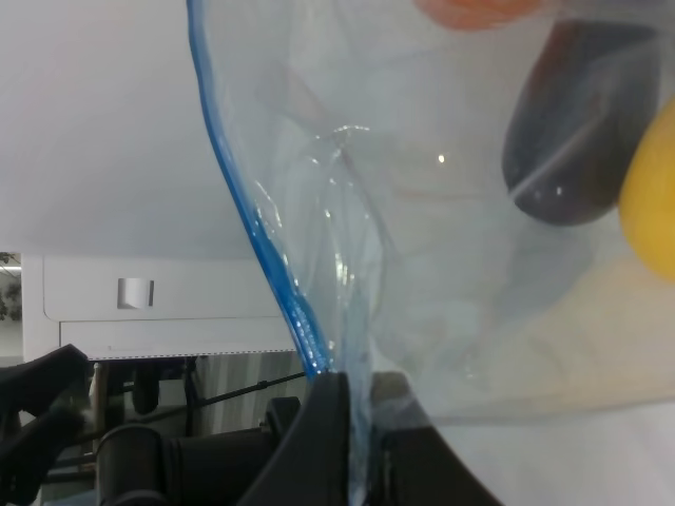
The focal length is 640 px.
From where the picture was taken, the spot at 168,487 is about 55.1 cm away.
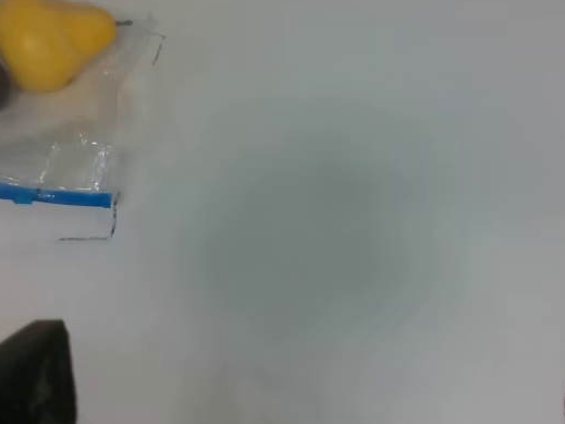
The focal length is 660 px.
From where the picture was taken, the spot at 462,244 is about 46.0 cm away.
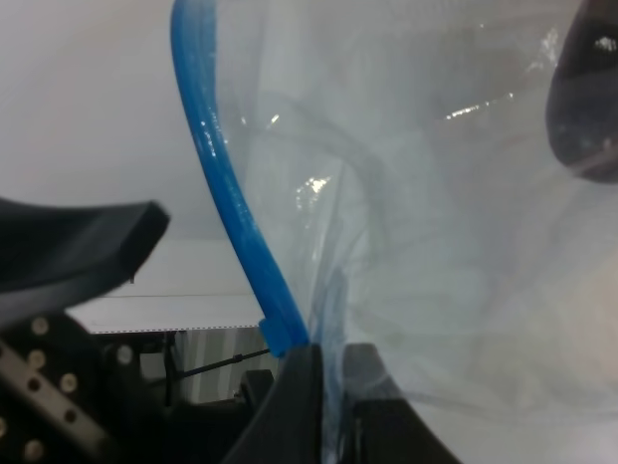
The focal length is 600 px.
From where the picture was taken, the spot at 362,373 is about 10.2 cm away.
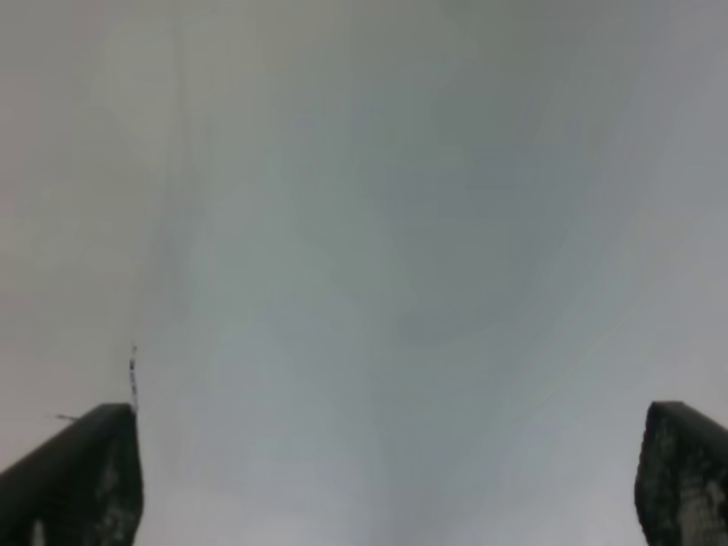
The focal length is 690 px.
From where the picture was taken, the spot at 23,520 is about 9.2 cm away.
